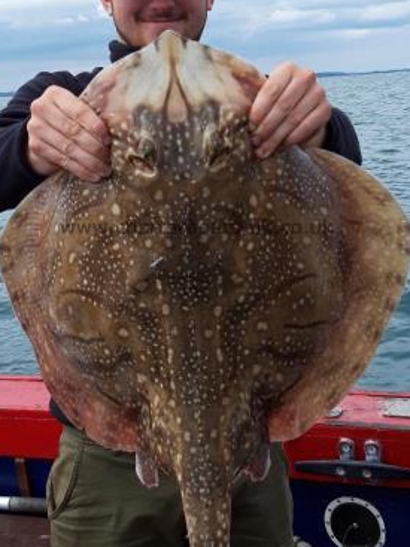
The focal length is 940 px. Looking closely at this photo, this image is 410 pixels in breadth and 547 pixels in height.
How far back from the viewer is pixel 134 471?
275cm

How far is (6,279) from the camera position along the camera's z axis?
2.34 metres

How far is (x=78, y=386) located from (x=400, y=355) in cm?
782

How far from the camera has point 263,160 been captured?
81.2 inches

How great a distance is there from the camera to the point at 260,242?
6.80 ft

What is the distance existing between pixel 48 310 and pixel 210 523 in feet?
2.06

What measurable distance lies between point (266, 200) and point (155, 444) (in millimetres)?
643

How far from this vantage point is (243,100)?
203 centimetres

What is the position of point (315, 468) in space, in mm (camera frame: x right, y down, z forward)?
(437, 771, 3775)

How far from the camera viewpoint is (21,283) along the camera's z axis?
2.33 m

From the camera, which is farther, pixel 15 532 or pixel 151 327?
pixel 15 532

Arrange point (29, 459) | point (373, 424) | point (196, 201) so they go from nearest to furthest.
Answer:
point (196, 201), point (373, 424), point (29, 459)

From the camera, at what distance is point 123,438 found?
233cm

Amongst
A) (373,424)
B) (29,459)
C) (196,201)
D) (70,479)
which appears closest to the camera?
(196,201)

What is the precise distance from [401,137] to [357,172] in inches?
1006

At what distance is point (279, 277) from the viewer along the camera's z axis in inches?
83.3

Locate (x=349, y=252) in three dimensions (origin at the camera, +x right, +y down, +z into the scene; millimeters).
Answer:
(347, -51, 2266)

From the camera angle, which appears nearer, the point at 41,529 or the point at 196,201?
the point at 196,201

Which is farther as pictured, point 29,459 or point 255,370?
point 29,459

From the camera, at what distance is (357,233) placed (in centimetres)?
228

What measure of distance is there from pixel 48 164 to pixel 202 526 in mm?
912

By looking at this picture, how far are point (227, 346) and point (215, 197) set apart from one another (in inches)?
13.6

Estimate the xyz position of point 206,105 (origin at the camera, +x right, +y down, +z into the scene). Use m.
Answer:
(0.00, -0.36, 2.00)
